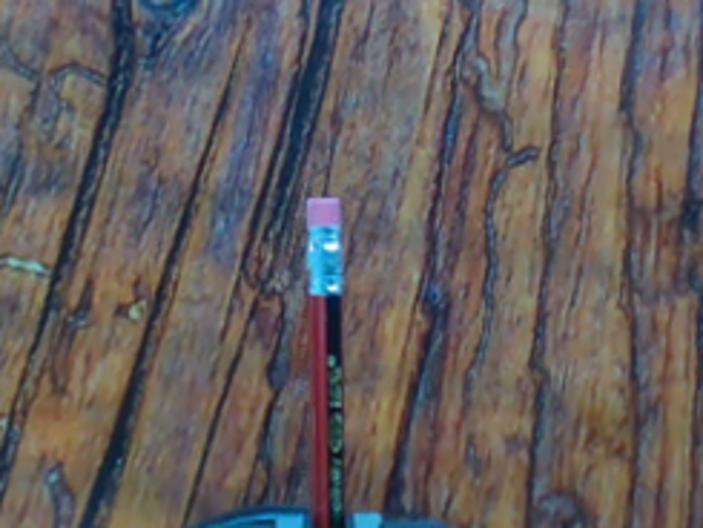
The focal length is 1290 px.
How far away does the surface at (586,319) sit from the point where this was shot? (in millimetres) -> 368 millimetres
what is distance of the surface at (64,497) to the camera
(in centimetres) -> 34.4 centimetres
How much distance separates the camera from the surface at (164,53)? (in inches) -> 14.5 inches
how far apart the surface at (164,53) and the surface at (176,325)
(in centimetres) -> 7.9 centimetres
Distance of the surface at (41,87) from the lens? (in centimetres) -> 36.3 centimetres
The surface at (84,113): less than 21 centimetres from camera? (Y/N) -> N
